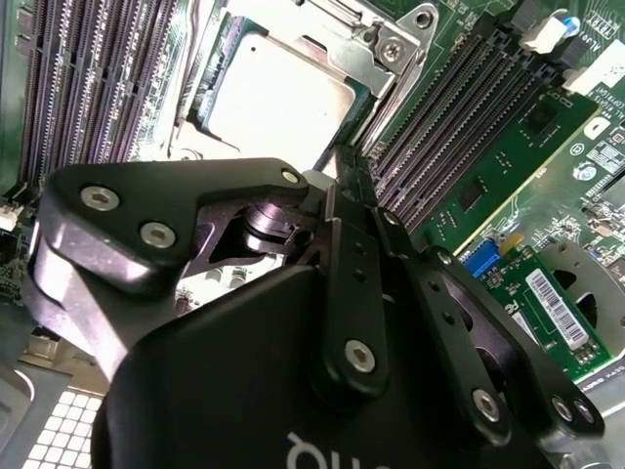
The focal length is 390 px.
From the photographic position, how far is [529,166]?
12.4 cm

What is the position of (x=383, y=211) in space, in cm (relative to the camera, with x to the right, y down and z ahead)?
(2.5, -0.7, 13.1)

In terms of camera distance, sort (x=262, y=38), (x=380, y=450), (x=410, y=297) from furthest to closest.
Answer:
(x=262, y=38)
(x=410, y=297)
(x=380, y=450)

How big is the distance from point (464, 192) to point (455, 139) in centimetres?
2.1

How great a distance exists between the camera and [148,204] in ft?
0.255

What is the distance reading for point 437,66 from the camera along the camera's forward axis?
0.132 meters

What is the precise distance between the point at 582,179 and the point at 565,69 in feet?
0.177

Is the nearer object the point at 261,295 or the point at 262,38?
the point at 261,295

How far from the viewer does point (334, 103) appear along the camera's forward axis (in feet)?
0.437

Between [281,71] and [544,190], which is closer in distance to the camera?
[281,71]

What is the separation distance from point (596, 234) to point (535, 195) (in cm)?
4.1

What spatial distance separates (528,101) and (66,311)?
5.95 inches

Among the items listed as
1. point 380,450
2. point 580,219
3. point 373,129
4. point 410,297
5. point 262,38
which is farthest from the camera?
point 580,219

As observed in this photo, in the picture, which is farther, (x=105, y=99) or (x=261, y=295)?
(x=105, y=99)

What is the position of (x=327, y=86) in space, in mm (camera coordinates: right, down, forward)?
(6, -49, 129)

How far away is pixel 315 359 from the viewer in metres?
0.067

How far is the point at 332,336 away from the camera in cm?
6.9

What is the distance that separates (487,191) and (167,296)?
4.48 inches

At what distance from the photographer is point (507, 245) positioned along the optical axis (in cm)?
17.0

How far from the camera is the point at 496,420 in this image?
0.230ft

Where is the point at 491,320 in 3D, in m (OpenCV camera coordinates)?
(0.052, 0.025, 0.109)

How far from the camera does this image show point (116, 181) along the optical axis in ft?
0.256

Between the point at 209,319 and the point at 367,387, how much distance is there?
0.096 feet
